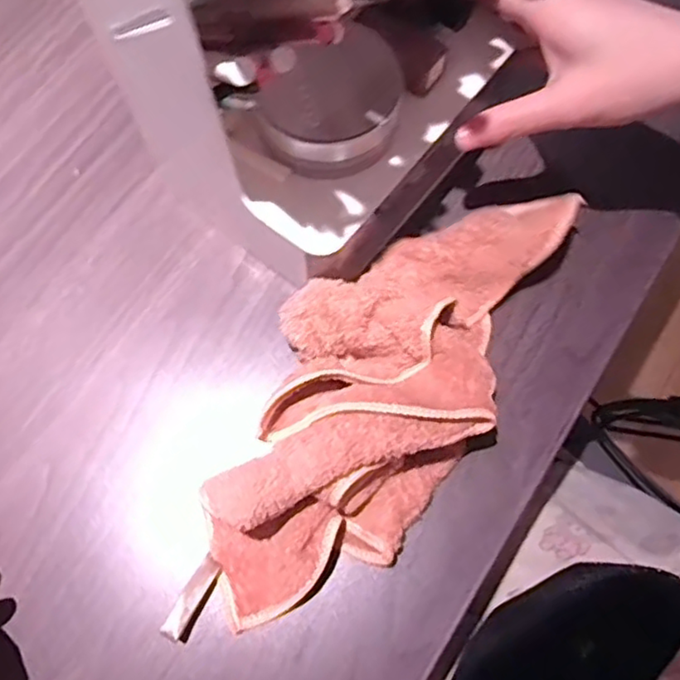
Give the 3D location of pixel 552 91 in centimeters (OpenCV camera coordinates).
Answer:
(10.4, -12.2, 31.8)

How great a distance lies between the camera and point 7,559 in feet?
1.094

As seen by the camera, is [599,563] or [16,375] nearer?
[16,375]

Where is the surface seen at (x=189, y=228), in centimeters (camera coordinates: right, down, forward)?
(-9.2, -6.8, 39.7)

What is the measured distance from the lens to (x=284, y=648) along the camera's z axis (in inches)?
12.42

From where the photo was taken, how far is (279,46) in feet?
0.806

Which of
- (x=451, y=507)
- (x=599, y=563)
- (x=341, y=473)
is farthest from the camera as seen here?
(x=599, y=563)

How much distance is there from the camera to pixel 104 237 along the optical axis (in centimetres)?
39.6

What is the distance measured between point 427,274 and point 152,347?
162 millimetres

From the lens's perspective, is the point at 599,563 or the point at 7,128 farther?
the point at 599,563

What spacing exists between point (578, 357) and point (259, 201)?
19.6 centimetres

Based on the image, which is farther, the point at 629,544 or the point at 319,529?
the point at 629,544

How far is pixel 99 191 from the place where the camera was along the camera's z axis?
405mm

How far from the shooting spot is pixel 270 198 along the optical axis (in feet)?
1.068

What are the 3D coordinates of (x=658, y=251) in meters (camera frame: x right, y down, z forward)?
(0.188, -0.052, 0.381)

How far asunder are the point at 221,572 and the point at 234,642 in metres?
0.033

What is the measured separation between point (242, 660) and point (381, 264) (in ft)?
0.716

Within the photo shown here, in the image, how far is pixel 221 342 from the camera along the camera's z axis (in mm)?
375

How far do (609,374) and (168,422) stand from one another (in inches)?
37.60

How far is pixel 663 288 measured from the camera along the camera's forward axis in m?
1.092

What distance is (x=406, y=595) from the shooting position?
329 mm

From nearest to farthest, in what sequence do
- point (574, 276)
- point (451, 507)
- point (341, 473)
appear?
point (341, 473) → point (451, 507) → point (574, 276)

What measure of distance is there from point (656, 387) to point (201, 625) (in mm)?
1012
